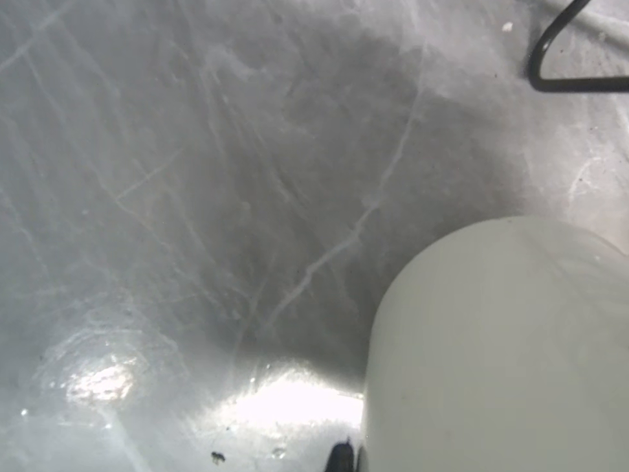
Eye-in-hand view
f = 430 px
Query: Determine whether pixel (294, 439) is located at a distance greater than 7.1 centimetres from the camera.
Result: yes
Query: Say the depth of pixel (18, 453). Use cm. A rough figure will do. Tell me briefly.
Result: 13 centimetres from the camera.
Query: Under 32 centimetres from the camera, pixel (103, 438)?
Result: yes
